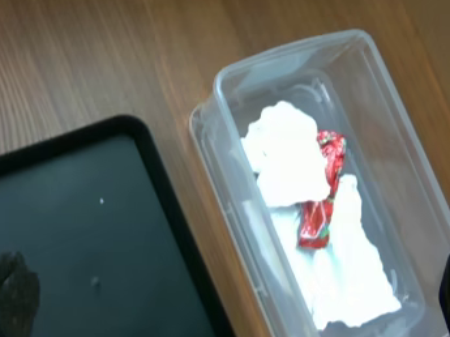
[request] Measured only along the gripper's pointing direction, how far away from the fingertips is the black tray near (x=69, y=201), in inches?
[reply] 10.0
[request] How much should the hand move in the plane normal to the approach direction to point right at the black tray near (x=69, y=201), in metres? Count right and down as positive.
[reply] (-0.160, 0.169)
